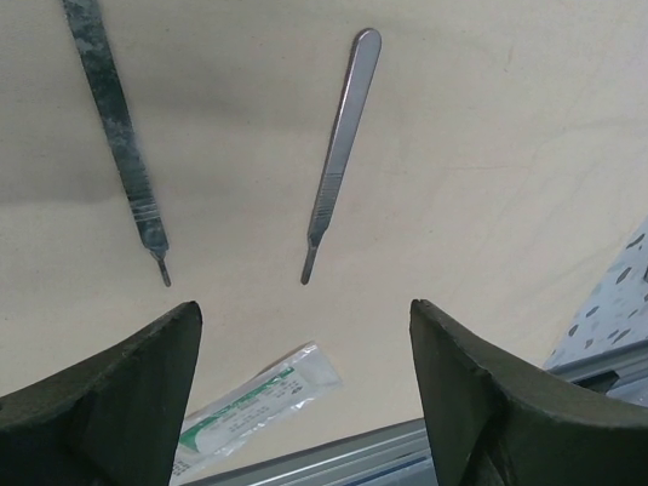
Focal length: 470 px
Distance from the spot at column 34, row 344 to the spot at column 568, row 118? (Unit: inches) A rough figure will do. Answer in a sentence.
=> The actual distance between the spot at column 568, row 118 and the spot at column 34, row 344 is close to 11 inches.
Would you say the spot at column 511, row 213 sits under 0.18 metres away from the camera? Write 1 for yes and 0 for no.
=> 0
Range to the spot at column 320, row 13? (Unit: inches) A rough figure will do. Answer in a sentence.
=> Looking through the camera, the spot at column 320, row 13 is about 6 inches away.
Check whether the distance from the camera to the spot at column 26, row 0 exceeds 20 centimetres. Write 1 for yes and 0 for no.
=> 0
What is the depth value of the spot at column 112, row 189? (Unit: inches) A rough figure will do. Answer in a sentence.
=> The spot at column 112, row 189 has a depth from the camera of 7 inches.
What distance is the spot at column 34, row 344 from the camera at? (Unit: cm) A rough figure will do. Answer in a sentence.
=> The spot at column 34, row 344 sits 20 centimetres from the camera.
